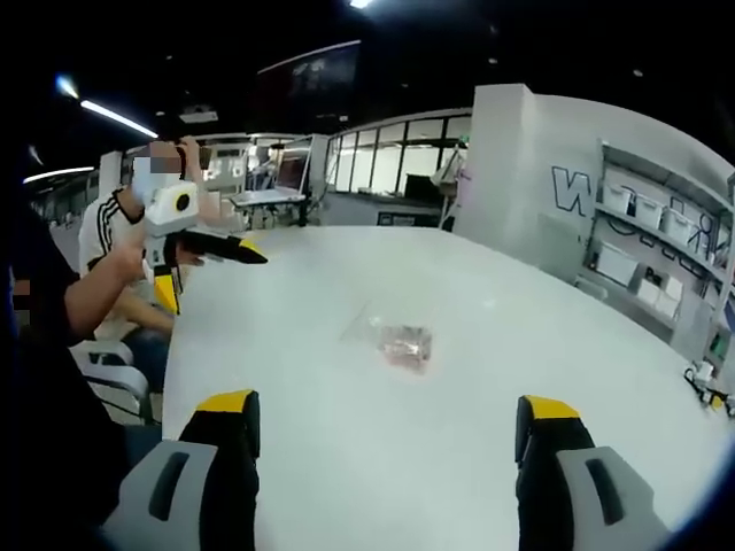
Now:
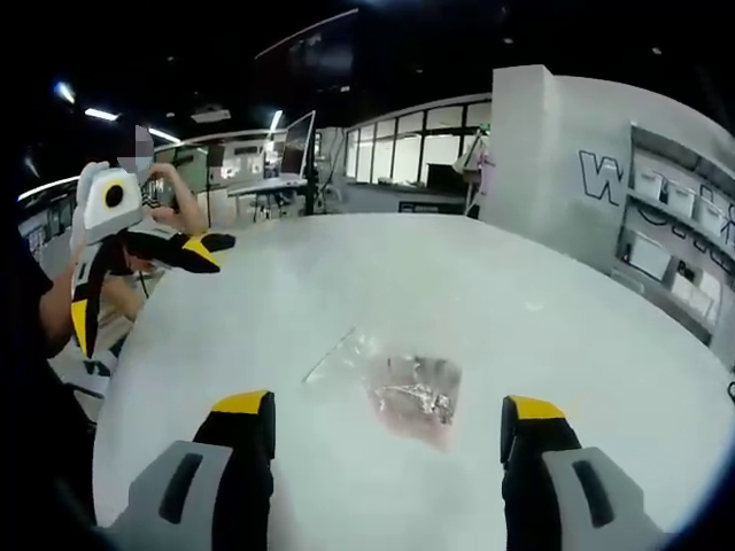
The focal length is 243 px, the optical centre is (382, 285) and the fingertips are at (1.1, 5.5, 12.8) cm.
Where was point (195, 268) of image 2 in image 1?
[249, 260]
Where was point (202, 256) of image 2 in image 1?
[255, 251]
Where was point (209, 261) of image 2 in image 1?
[261, 255]
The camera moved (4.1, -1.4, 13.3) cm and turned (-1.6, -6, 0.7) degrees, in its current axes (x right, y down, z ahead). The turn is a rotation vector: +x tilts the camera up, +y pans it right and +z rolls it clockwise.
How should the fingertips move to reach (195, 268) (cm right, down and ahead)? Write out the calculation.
In image 1: (249, 260)
Lens distortion: too large to triangulate
Estimated depth ~ 22.4 cm
Right of the camera ~ -22.1 cm
Down from the camera ~ -2.1 cm
From the fingertips = (right, down, depth) - fingertips = (-22.1, -2.1, 22.4) - (1.1, 5.5, 12.8) = (-23.2, -7.6, 9.6) cm
Is that point where the fingertips would close? no
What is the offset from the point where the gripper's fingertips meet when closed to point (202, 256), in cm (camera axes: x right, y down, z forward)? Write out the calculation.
In image 1: (255, 251)
Lens distortion: too large to triangulate
Estimated depth ~ 22.5 cm
Right of the camera ~ -21.0 cm
Down from the camera ~ -3.4 cm
From the fingertips = (right, down, depth) - fingertips = (-21.0, -3.4, 22.5) - (1.1, 5.5, 12.8) = (-22.1, -8.9, 9.7) cm
Is that point where the fingertips would close? no
